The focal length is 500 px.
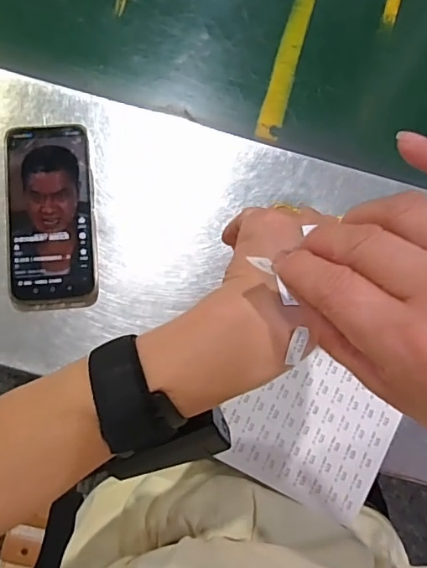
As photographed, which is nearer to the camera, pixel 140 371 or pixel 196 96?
pixel 140 371

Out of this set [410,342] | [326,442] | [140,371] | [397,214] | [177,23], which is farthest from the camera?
[177,23]

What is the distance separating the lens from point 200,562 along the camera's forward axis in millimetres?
283

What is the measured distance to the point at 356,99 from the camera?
528 millimetres

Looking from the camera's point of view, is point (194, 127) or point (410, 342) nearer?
point (410, 342)

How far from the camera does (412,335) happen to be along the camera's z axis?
0.545 ft

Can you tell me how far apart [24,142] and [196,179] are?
0.530 ft

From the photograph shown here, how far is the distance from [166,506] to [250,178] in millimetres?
308

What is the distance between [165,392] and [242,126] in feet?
1.158

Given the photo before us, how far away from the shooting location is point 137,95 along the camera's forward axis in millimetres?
507

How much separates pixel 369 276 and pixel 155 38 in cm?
43.8

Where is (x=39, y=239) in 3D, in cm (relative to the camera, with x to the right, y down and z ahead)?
(-15.6, -4.0, 44.4)

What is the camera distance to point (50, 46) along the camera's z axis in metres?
0.510

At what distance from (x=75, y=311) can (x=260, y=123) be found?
0.869 ft

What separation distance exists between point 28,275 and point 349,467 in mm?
327

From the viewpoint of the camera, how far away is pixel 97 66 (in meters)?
0.510

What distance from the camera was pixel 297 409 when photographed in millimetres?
441

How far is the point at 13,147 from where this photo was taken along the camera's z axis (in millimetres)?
455

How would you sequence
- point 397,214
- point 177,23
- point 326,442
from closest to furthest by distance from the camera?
point 397,214, point 326,442, point 177,23

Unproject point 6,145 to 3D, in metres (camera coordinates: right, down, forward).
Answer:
(-0.189, -0.126, 0.455)

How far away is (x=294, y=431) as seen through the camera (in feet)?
1.432

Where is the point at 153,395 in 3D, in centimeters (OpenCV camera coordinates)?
(-2.8, 5.3, 23.4)

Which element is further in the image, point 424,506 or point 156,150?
point 424,506
